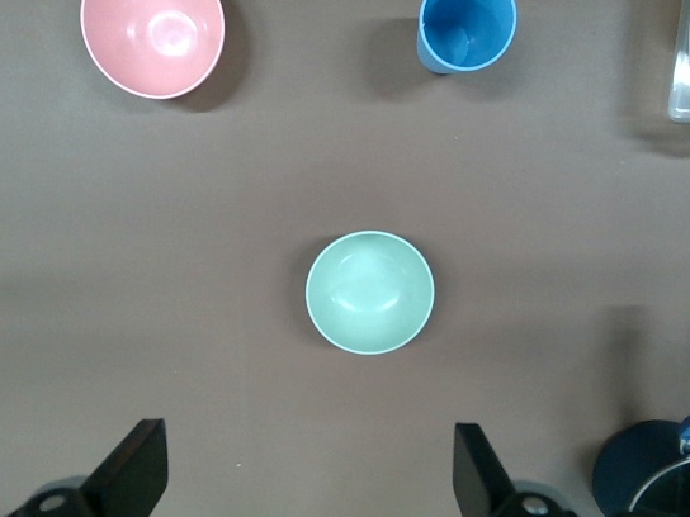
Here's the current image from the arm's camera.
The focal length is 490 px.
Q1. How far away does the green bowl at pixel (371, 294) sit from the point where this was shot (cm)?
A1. The camera is 56.3 centimeters from the green bowl at pixel (371, 294).

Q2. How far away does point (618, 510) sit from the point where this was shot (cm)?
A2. The camera is 55.7 centimeters from point (618, 510).

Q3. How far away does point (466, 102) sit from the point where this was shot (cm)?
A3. The camera is 52.7 centimeters from point (466, 102).

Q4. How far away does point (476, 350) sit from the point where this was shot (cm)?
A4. The camera is 58.8 centimeters from point (476, 350).

